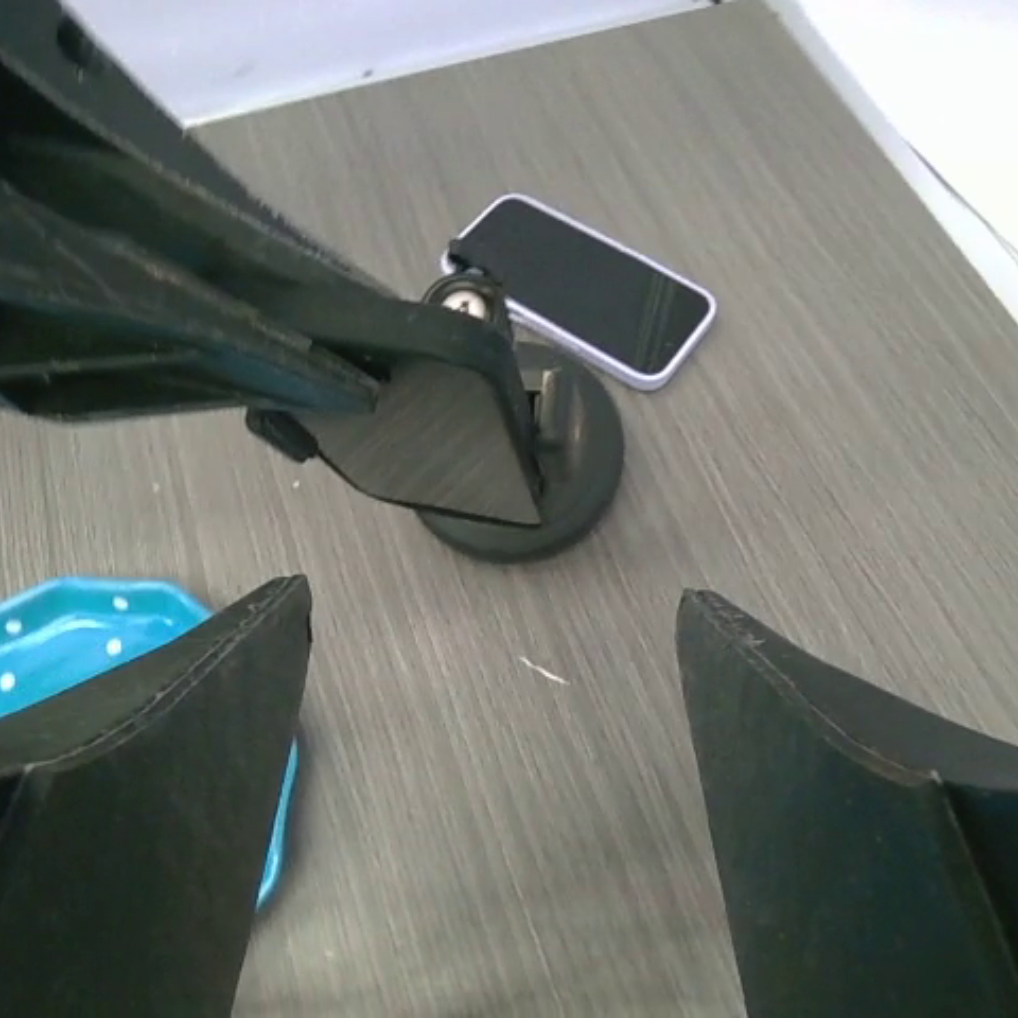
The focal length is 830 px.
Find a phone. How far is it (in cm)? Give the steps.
Location: (622, 312)
Edge pixels: (471, 225), (690, 350)
Apparent span = sqrt((690 - 471)^2 + (350 - 225)^2) = 252 px
Real span ≈ 15.1 cm
Depth = focal length * real span / apparent span = 830 * 15.1 / 252 = 49.7 cm
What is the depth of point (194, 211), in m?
0.160
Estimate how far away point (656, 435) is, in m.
0.441
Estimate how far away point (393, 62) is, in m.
0.602
